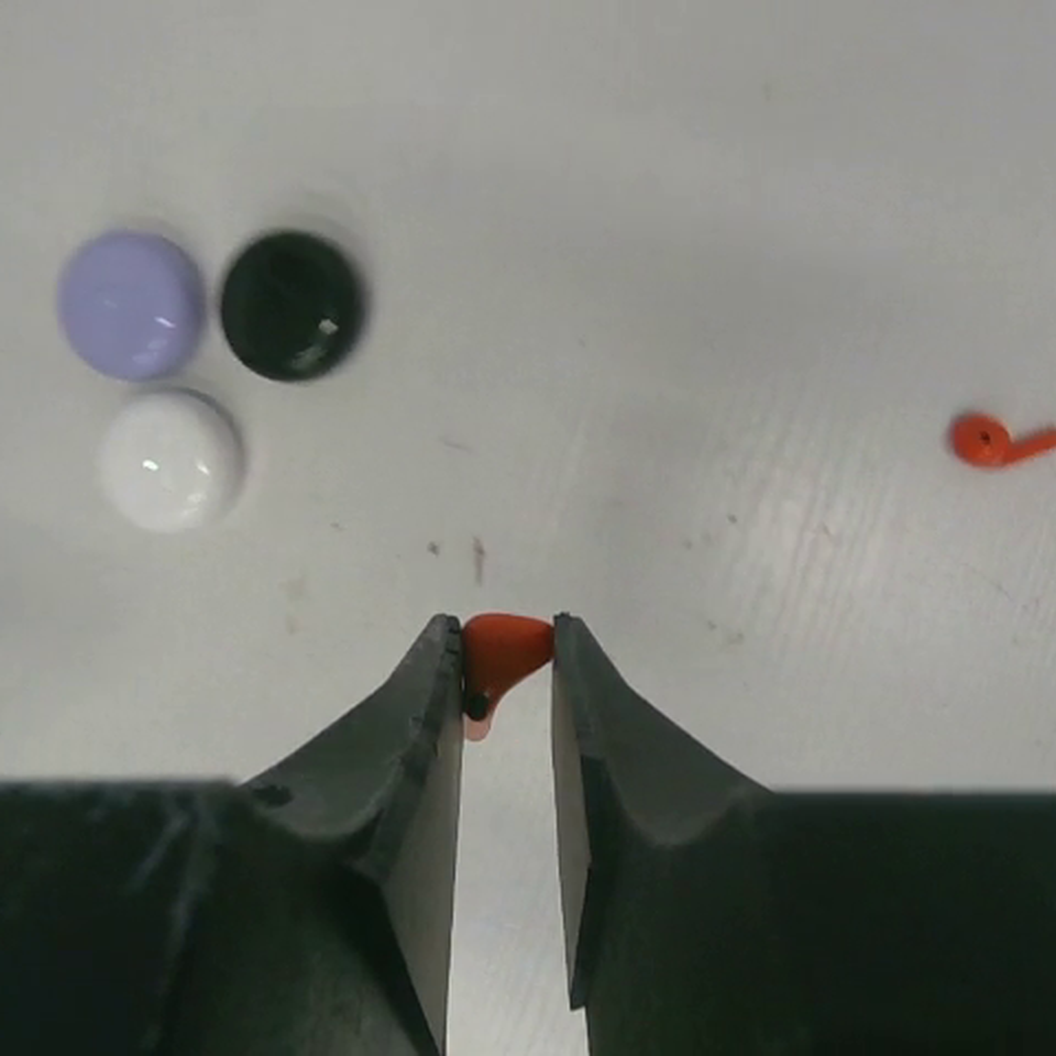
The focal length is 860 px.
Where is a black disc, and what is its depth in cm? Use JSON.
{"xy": [291, 295], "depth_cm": 27.4}
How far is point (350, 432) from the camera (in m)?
0.295
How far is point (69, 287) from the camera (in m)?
0.285
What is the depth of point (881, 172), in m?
0.259
